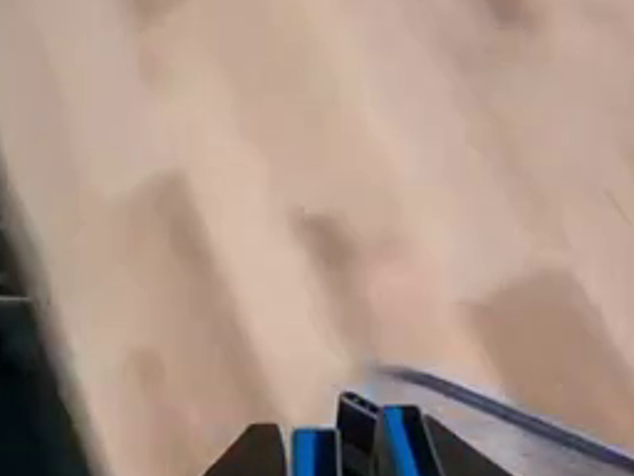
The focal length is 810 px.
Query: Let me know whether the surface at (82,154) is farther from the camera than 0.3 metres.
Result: Yes.
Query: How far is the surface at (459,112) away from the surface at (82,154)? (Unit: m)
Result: 0.191 metres.
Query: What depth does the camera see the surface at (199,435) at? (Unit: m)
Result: 0.350 metres.
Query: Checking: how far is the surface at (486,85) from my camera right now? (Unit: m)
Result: 0.323 metres.
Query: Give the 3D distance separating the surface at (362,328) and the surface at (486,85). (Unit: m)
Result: 0.107 metres.
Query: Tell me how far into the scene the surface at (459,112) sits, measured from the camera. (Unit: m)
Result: 0.325 metres.
